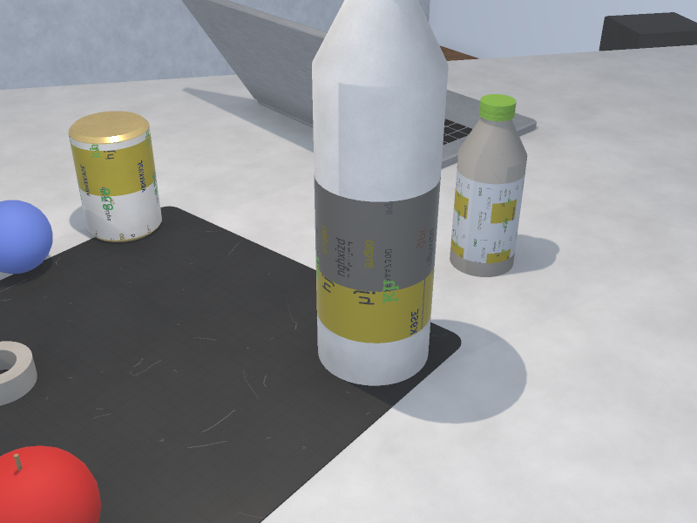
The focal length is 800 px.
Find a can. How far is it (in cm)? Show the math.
Position in the image: (116, 175)
Edge pixels: (105, 112), (130, 240)
Size in pixels = √((130 − 105)² + (240 − 112)²) = 130 px
Real size ≈ 12.5 cm
Distance from the camera = focal length × real size / size in pixels = 800 × 12.5 / 130 = 76.9 cm
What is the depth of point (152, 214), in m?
0.786
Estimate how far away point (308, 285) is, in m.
0.717
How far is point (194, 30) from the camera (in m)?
3.333
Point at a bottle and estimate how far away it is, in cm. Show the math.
Position in the image: (489, 192)
Edge pixels: (481, 277), (498, 94)
Size in pixels = √((498 − 481)² + (277 − 94)²) = 184 px
Real size ≈ 16.4 cm
Distance from the camera = focal length × real size / size in pixels = 800 × 16.4 / 184 = 71.3 cm
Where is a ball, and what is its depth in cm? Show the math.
Position in the image: (23, 236)
Edge pixels: (26, 202), (26, 271)
Size in pixels = 271 − 202 = 69 px
Real size ≈ 6.1 cm
Distance from the camera = focal length × real size / size in pixels = 800 × 6.1 / 69 = 70.7 cm
